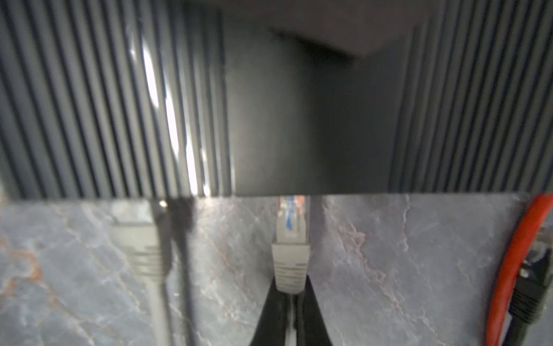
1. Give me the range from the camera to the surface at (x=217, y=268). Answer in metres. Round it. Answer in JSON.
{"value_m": 0.09}
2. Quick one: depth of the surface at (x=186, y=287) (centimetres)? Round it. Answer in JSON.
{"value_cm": 10}
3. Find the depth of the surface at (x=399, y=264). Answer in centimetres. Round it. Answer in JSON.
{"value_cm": 10}
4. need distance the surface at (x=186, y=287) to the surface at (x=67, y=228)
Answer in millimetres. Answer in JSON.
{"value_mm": 50}
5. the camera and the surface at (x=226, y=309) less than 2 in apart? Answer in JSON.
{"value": false}
